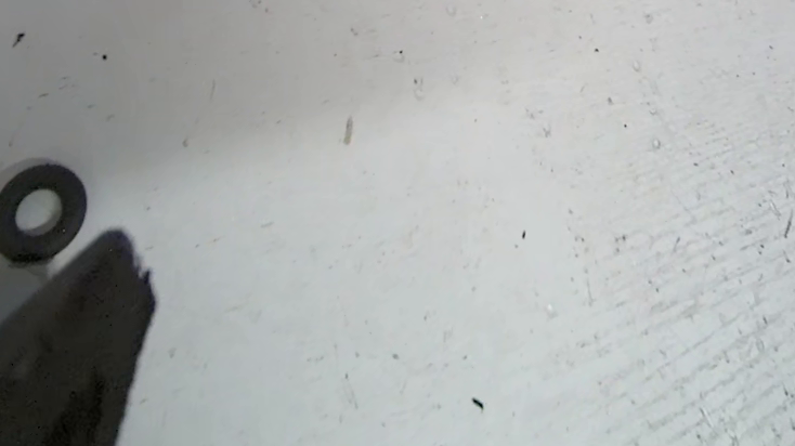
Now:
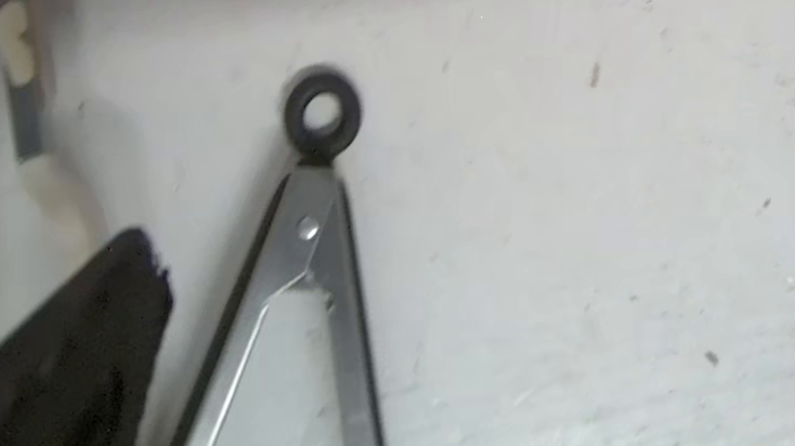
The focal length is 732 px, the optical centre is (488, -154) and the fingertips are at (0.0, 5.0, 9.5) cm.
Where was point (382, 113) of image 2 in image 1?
[112, 201]
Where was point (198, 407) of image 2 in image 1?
out of view
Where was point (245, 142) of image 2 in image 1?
out of view
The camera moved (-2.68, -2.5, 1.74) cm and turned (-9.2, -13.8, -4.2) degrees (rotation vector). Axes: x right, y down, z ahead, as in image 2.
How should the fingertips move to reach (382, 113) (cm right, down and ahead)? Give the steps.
Same point in image 1: (112, 201)
Lens distortion: small
Corrected for the turn = (112, 201) rotated by (9.2, 13.8, 4.2) degrees = (311, 24)
Shift in y = 24 - 113 = -89 px
Pixels from centre = 24 - (-154) = 178 px
Depth = (focal length * move down - pixels from centre * move ahead) / shift = (732 * (-2.5) - 178 * 1.74) / (-89) = (-1830 - 309.72) / (-89) = -2139.72 / (-89) = 24.0 cm
Right of the camera ~ -3.5 cm
Down from the camera ~ 8.2 cm
From the fingertips = (right, down, depth) - fingertips = (-3.5, 8.2, 24.0) - (0.0, 5.0, 9.5) = (-3.5, 3.2, 14.5) cm
Between the fingers? no
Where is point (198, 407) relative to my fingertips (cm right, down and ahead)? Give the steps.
Same point in image 1: out of view, so can't triangulate
Depth ~ 19.2 cm
Right of the camera ~ -7.6 cm
Down from the camera ~ 13.8 cm
From the fingertips = (right, down, depth) - fingertips = (-7.6, 13.8, 19.2) - (0.0, 5.0, 9.5) = (-7.6, 8.8, 9.7) cm
Between the fingers? no
